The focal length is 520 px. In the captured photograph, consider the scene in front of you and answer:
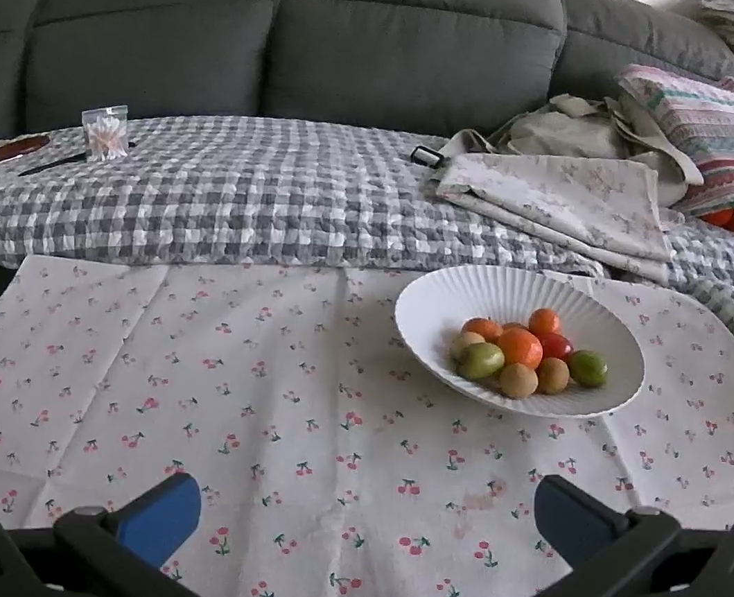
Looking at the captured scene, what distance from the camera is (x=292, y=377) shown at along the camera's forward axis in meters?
0.40

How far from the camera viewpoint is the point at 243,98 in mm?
998

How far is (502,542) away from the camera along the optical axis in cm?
27.7

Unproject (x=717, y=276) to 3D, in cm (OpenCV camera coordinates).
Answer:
(47.7, -4.4, 58.9)

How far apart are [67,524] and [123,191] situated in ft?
1.84

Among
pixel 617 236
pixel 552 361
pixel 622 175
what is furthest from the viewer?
pixel 622 175

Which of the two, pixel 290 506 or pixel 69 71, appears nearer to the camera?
pixel 290 506

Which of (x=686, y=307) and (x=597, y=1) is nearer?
(x=686, y=307)

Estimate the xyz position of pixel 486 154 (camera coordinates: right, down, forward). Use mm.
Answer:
(201, -247, 836)

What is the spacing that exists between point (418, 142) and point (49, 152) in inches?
27.15

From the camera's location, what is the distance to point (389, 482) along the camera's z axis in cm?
31.7

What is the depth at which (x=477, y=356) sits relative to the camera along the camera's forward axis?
0.36m

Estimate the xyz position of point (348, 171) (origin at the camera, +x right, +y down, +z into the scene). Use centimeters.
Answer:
(-2.4, -16.5, 65.9)

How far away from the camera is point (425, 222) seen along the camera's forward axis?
0.58 m

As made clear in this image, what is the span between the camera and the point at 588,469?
33.2 cm

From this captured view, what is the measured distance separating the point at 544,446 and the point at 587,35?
3.275ft

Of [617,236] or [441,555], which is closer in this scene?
[441,555]

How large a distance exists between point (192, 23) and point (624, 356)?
1024mm

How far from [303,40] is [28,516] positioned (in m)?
0.98

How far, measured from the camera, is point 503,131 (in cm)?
92.5

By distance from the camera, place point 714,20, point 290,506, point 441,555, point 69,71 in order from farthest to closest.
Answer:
1. point 714,20
2. point 69,71
3. point 290,506
4. point 441,555

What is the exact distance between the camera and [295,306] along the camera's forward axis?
1.605 ft

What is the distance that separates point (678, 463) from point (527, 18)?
0.94 meters
